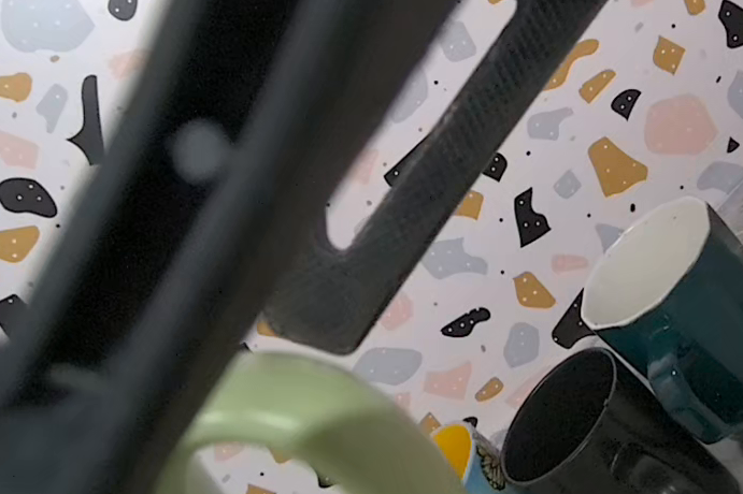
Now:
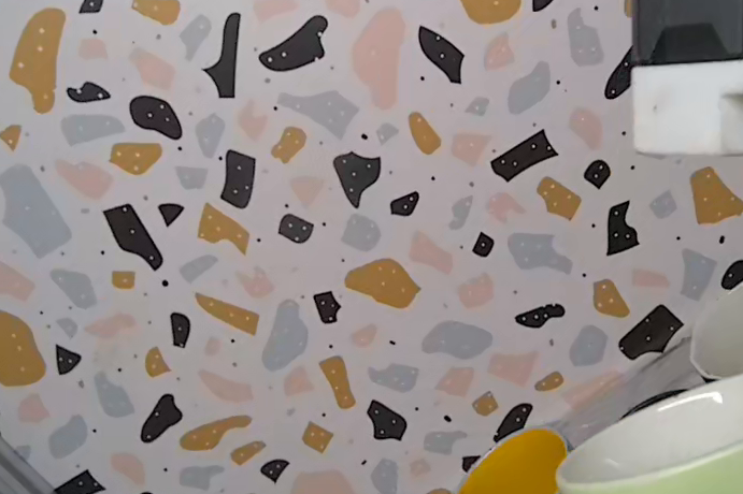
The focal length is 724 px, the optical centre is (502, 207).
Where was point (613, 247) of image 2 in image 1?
[525, 238]
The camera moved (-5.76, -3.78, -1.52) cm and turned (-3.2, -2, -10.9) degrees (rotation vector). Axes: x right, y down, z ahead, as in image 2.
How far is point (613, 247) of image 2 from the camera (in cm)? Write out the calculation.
In image 1: (525, 238)
Lens distortion: small
With the camera's turn undone = (525, 238) rotated by (3.2, 2, 10.9) degrees = (548, 204)
Disparity in x = 548 - 613 = -65 px
Pixels from centre = 548 - 502 = 46 px
Depth = (focal length · move right - pixels from centre · move ahead) / disparity = (724 · (-5.76) - 46 · (-1.52)) / (-65) = (-4170.24 - (-69.92)) / (-65) = -4100.32 / (-65) = 63.1 cm
